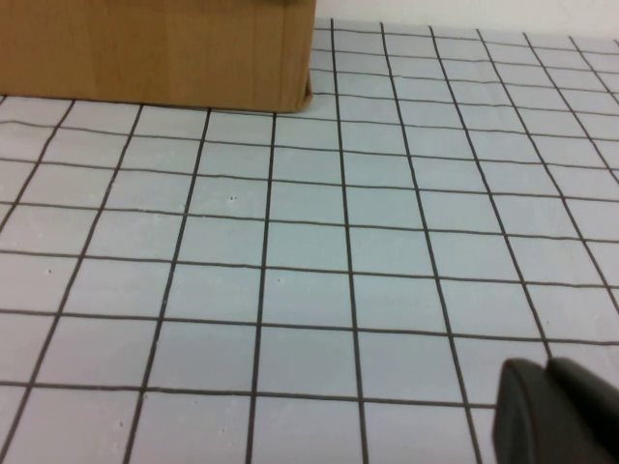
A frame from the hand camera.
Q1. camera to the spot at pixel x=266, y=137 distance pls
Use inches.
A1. approx. 16.5 in

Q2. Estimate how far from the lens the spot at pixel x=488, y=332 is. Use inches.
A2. approx. 12.0 in

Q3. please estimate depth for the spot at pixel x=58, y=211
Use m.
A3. approx. 0.343 m

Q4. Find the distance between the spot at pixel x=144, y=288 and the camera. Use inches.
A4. approx. 12.0 in

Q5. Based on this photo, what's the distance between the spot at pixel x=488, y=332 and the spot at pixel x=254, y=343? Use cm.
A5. approx. 12.1 cm

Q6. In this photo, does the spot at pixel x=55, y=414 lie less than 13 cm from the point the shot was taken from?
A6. no

